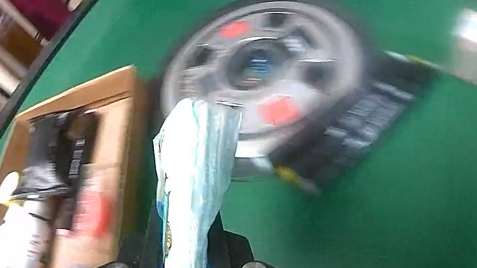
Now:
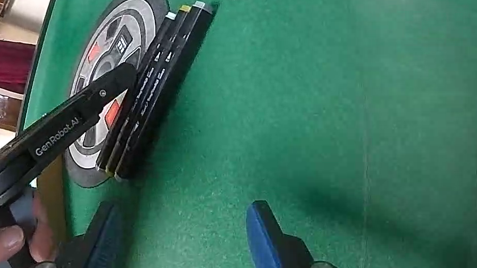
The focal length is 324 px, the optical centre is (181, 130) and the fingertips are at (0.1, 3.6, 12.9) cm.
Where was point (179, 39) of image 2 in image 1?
[410, 84]
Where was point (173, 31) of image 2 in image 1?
[399, 72]
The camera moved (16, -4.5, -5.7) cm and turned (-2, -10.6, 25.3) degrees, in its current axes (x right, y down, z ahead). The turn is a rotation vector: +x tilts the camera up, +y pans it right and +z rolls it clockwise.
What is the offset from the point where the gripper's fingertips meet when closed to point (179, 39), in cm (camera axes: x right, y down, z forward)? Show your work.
Match in image 1: (410, 84)
Lens distortion: too large to triangulate
Depth: about 20.4 cm
Right of the camera: about -0.1 cm
Down from the camera: about -5.9 cm
From the fingertips = (right, down, depth) - fingertips = (-0.1, -5.9, 20.4) - (0.1, 3.6, 12.9) = (-0.2, -9.5, 7.5) cm
If I closed now, would that point be between the fingertips? no
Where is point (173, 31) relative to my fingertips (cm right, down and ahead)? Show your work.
Match in image 1: (399, 72)
Lens distortion: too large to triangulate
Depth: about 21.2 cm
Right of the camera: about -0.6 cm
Down from the camera: about -6.7 cm
From the fingertips = (right, down, depth) - fingertips = (-0.6, -6.7, 21.2) - (0.1, 3.6, 12.9) = (-0.7, -10.3, 8.3) cm
If I closed now, would that point be between the fingertips? no
